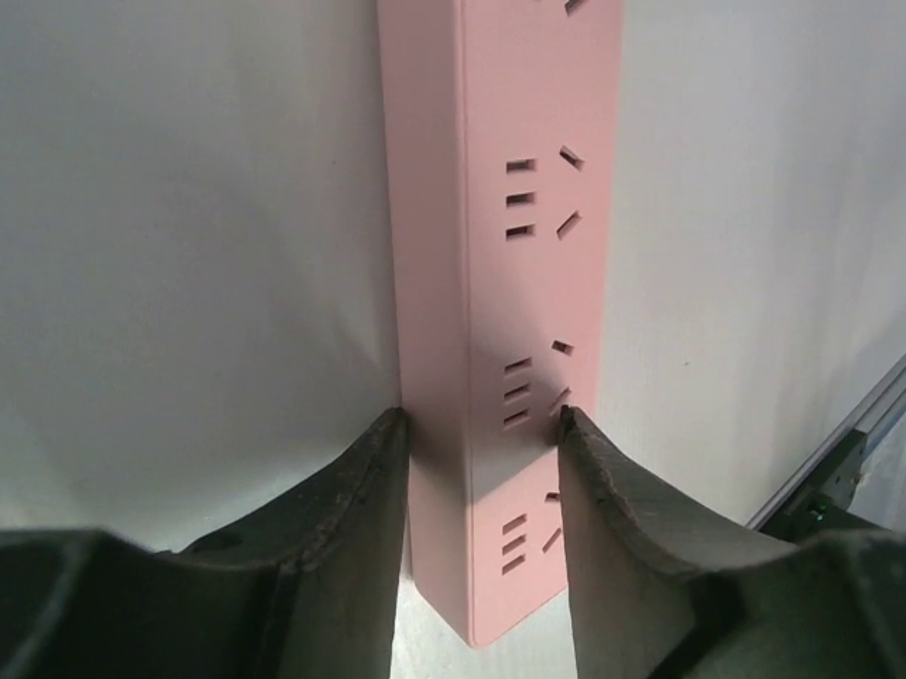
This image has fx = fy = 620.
Would the gripper still be short of the pink power strip at pixel (497,65) after advancing 2 in in the direction it points? -> no
Give me the side offset to the pink power strip at pixel (497,65), measured from the fingertips. Measure in inches. Digits only. Use signs: + is right. -> 0.1
